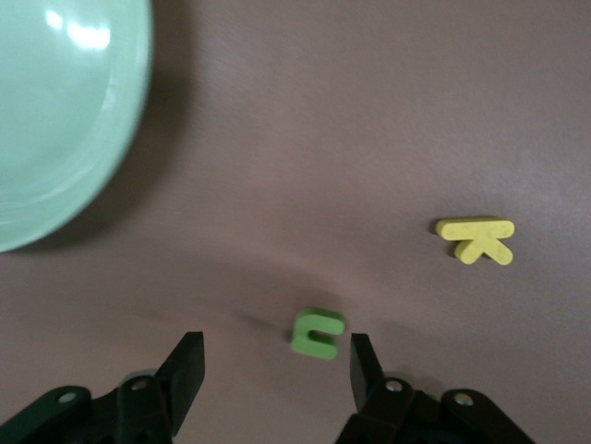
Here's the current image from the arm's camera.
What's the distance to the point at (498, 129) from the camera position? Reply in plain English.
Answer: Its depth is about 16.3 centimeters.
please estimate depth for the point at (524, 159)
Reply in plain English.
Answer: Close to 16.6 centimeters.
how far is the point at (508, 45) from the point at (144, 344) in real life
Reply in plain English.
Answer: roughly 23.1 centimeters
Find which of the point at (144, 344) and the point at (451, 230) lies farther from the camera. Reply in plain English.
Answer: The point at (144, 344) sits farther back.
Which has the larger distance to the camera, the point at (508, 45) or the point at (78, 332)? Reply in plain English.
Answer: The more distant is the point at (78, 332).
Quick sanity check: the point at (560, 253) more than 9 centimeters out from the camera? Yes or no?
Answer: yes
